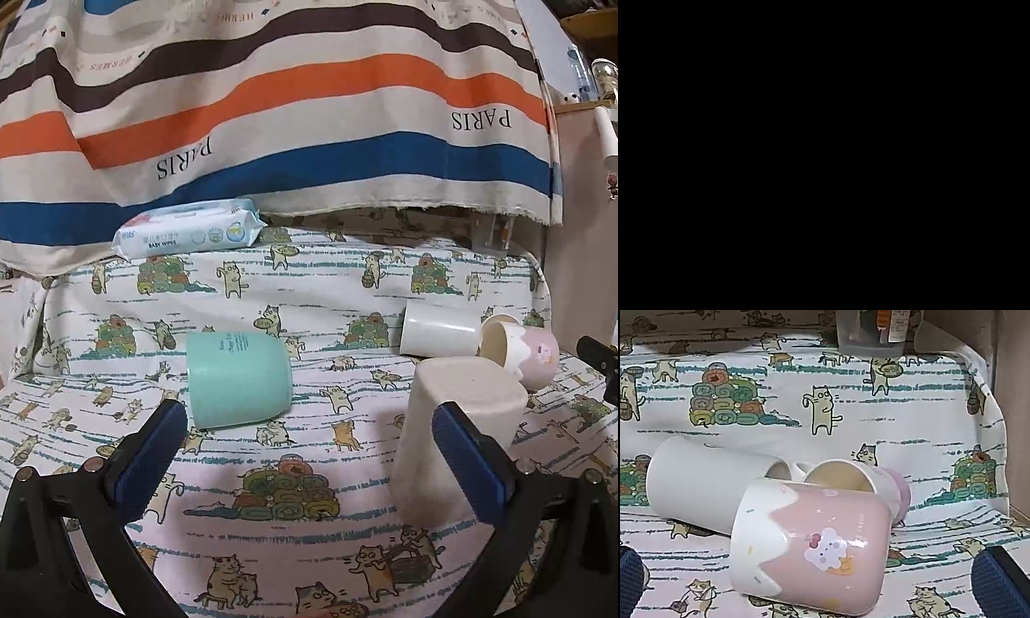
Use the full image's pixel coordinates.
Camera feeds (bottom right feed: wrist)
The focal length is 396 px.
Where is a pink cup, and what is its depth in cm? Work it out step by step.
Location: (813, 556)
Endpoints: (732, 529), (886, 559)
Size in the image = sqrt((886 - 732)^2 + (559 - 529)^2) = 157 px
Physical size ≈ 9.2 cm
Depth = focal length * physical size / size in the image = 396 * 9.2 / 157 = 23.2 cm
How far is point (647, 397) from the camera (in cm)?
36.9
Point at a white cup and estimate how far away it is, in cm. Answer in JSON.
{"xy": [707, 482], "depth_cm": 32.0}
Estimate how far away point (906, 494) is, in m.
0.404
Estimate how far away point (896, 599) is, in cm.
26.7
